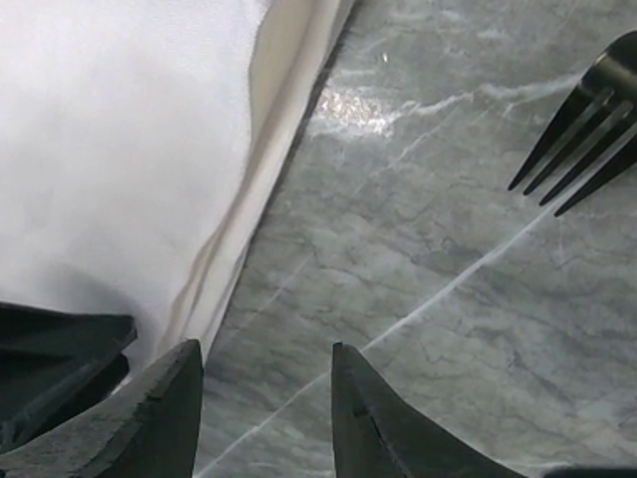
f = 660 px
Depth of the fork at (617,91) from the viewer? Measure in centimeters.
About 17.7 centimeters
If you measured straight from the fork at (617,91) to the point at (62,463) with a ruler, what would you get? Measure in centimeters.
About 16.2 centimeters
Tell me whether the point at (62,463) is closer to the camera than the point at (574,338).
Yes
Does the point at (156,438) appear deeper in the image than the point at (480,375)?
No
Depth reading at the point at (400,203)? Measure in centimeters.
About 23.3 centimeters
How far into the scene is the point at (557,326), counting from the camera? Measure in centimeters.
About 22.9 centimeters
